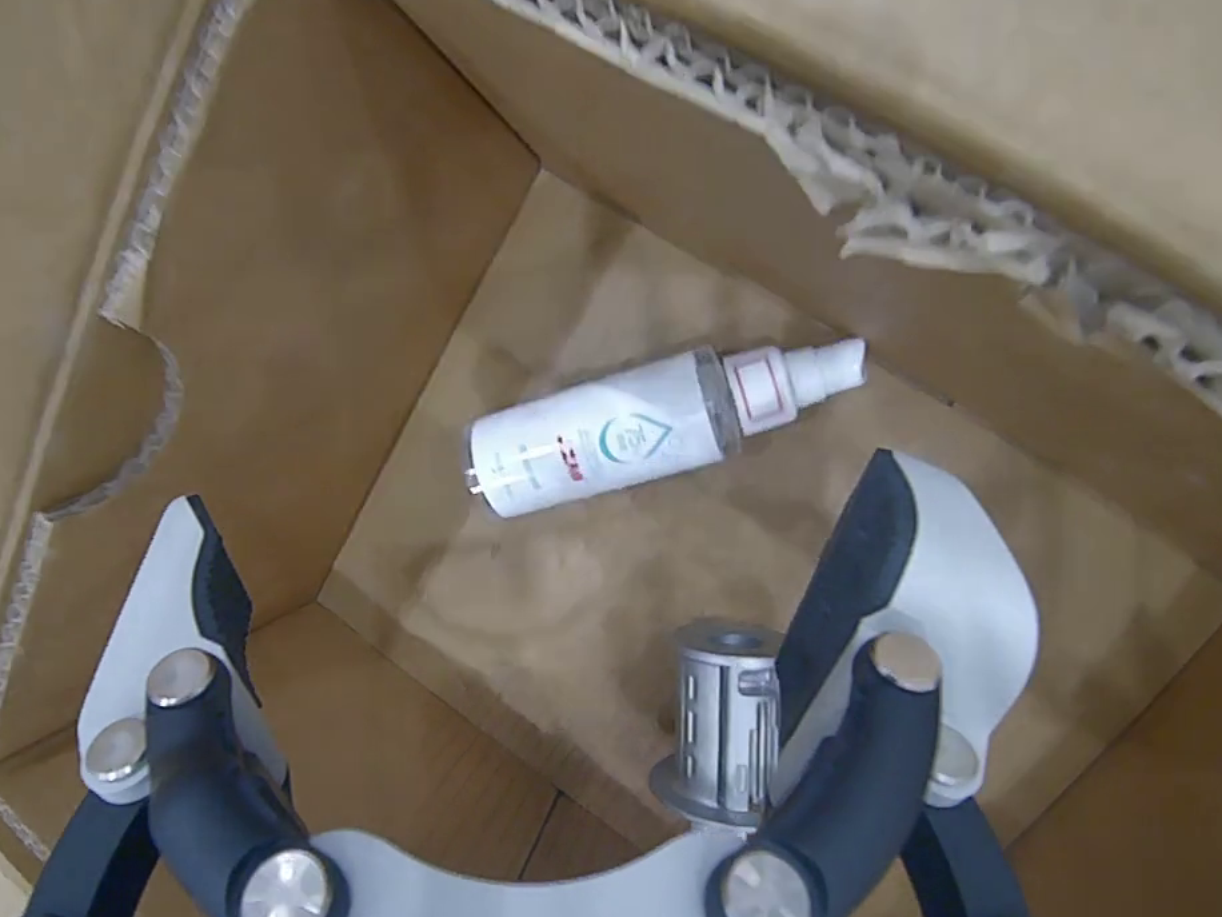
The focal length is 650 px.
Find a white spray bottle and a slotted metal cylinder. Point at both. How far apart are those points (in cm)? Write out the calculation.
White spray bottle: at (642, 433), depth ≈ 21.1 cm
Slotted metal cylinder: at (722, 730), depth ≈ 20.7 cm
Offset in the image plane ≈ 9.8 cm
Depth offset = 21.1 − 20.7 = 0.4 cm
Total distance = √(offset in the image plane² + depth offset²) = √(9.8² + 0.4²) = 9.8 cm
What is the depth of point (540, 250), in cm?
25.3
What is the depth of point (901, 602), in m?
0.078
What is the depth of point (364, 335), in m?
0.208
